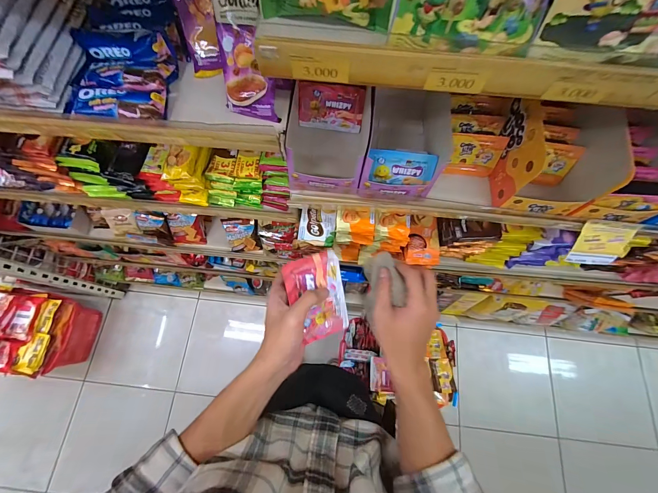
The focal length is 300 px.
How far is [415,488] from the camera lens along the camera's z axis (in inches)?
13.07

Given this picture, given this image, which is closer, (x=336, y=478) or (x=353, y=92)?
(x=336, y=478)

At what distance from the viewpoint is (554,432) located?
1227mm

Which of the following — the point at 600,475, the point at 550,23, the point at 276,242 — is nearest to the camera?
the point at 550,23

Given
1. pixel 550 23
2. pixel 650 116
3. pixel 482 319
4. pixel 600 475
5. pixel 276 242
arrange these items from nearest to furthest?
pixel 550 23 < pixel 650 116 < pixel 276 242 < pixel 482 319 < pixel 600 475

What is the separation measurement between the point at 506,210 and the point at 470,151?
0.11 meters

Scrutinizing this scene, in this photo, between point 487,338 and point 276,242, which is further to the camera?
point 487,338

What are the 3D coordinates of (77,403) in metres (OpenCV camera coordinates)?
(-1.053, 0.656, 1.246)

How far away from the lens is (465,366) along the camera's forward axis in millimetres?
1336

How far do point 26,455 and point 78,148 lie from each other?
4.767 feet

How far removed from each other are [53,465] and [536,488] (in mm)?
1897

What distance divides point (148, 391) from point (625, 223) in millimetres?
1678

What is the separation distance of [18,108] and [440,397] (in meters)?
1.21

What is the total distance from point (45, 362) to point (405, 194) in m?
1.37

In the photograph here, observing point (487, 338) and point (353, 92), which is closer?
point (353, 92)

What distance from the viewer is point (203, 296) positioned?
1361mm

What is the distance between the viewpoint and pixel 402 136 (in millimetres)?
536

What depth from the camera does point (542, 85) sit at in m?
0.26

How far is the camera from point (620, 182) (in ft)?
1.25

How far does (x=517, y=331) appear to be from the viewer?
4.165 ft

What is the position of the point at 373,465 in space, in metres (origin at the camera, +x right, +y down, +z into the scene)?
(0.054, 0.264, 0.359)

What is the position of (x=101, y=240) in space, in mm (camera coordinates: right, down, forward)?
(-657, -18, 858)

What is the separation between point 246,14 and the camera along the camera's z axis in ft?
0.99
